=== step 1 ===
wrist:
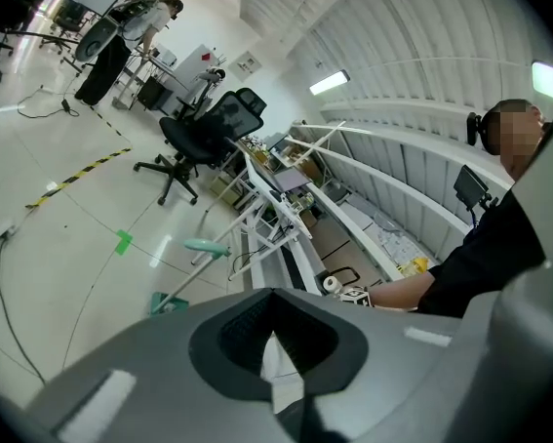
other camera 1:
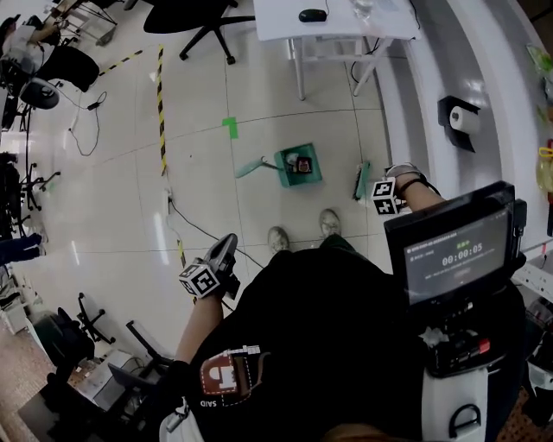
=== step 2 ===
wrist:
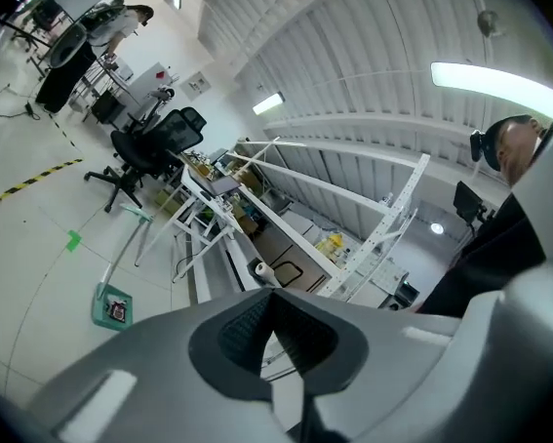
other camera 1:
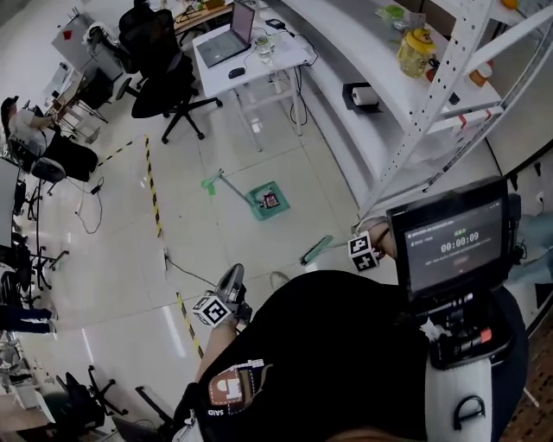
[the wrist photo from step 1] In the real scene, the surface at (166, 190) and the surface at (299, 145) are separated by 211.5 centimeters, point to point.
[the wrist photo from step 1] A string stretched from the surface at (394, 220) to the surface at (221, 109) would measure 193.4 centimeters.
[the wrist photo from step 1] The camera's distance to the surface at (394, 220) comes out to 119.3 centimeters.
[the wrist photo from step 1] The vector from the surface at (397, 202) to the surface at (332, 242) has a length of 188.0 centimeters.
